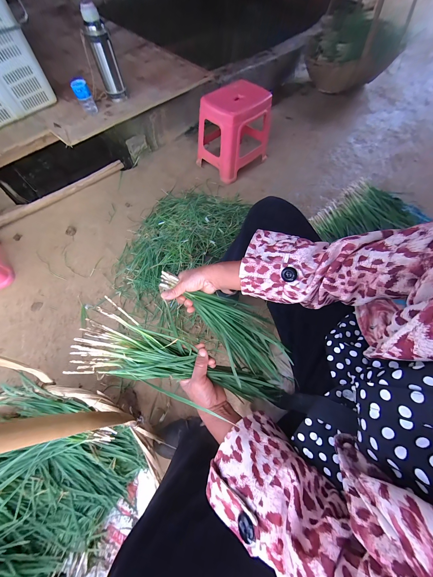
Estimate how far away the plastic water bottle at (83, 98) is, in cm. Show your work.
Edges: (75, 78), (93, 113)
Physical size ≈ 18.4 cm
Apparent size = sqrt((93 - 75)^2 + (113 - 78)^2) = 39 px
Focal length ≈ 210 px
Depth = focal length * physical size / apparent size = 210 * 18.4 / 39 = 99.1 cm
